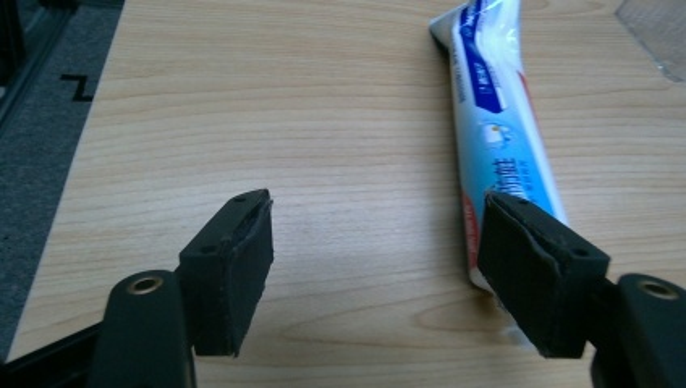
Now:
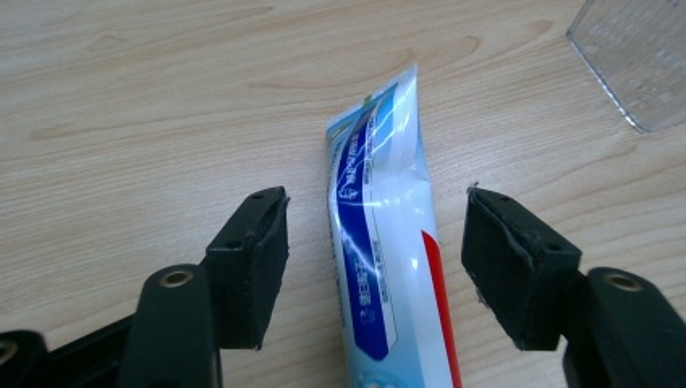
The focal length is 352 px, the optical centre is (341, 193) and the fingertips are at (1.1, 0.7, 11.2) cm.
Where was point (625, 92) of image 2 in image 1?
[661, 55]
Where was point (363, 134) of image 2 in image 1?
[479, 5]
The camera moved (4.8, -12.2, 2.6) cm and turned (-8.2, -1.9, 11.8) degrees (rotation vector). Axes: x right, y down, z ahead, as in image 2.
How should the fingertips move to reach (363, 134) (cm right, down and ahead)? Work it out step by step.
Same point in image 1: (479, 5)
Lens distortion: small
Corrected for the turn = (479, 5) rotated by (8.2, 1.9, -11.8) degrees = (455, -98)
Parallax in y = -98 − 134 = -232 px
Pixels from centre = -98 − 193 = -291 px
Depth = (focal length × move down − pixels from centre × move ahead) ÷ parallax = (352 × (-12.2) − (-291) × 2.6) ÷ (-232) = (-4294.4 − (-756.6)) ÷ (-232) = -3537.8 ÷ (-232) = 15.2 cm
Right of the camera = (x − centre x) × depth ÷ focal length = (363 − 341) × 15.2 ÷ 352 = 0.9 cm
Down from the camera = (y − centre y) × depth ÷ focal length = (134 − 193) × 15.2 ÷ 352 = -2.5 cm
Offset = (right, down, depth) − fingertips = (0.9, -2.5, 15.2) − (1.1, 0.7, 11.2) = (-0.2, -3.2, 4.0) cm
Is that point where the fingertips would close? no
